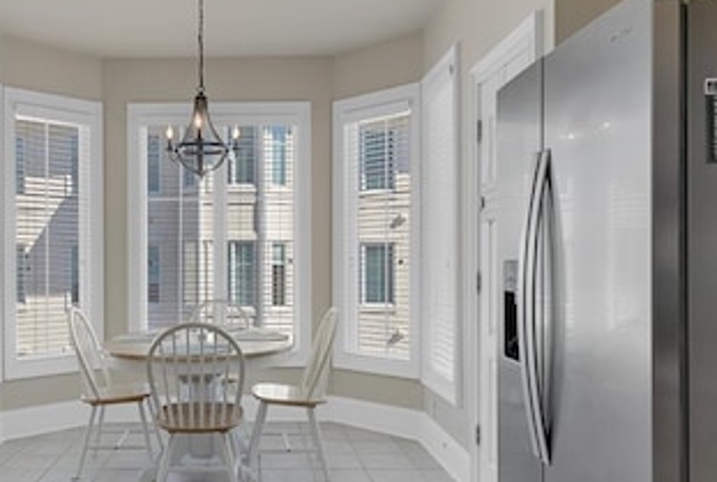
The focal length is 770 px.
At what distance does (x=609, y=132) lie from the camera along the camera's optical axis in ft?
6.45

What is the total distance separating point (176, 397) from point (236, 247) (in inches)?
84.0

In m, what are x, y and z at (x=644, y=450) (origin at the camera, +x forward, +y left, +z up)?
(1.83, -0.62, -0.47)

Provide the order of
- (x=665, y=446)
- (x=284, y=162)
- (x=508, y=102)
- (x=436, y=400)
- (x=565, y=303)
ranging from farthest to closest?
(x=284, y=162)
(x=436, y=400)
(x=508, y=102)
(x=565, y=303)
(x=665, y=446)

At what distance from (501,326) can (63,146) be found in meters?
3.87

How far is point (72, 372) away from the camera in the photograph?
5.33m

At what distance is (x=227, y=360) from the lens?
11.9 feet

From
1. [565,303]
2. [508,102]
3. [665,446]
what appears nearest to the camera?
[665,446]

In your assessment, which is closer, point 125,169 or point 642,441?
point 642,441

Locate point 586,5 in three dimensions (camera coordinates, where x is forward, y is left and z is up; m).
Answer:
(2.97, -0.81, 0.85)

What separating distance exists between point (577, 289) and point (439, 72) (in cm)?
293

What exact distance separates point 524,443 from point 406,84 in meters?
3.38

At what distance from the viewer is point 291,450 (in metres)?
4.85

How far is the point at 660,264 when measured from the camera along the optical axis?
1.81m

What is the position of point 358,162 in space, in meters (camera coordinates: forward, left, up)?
(5.75, 0.02, 0.58)

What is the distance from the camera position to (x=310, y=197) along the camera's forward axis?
230 inches

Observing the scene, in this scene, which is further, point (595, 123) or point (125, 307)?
point (125, 307)

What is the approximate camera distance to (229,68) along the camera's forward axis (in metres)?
5.80

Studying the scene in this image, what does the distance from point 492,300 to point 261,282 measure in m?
2.46

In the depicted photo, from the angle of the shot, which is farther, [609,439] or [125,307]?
[125,307]

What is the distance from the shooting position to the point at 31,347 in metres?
5.14

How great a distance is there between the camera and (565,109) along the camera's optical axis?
2212 mm

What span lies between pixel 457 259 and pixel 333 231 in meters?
1.58
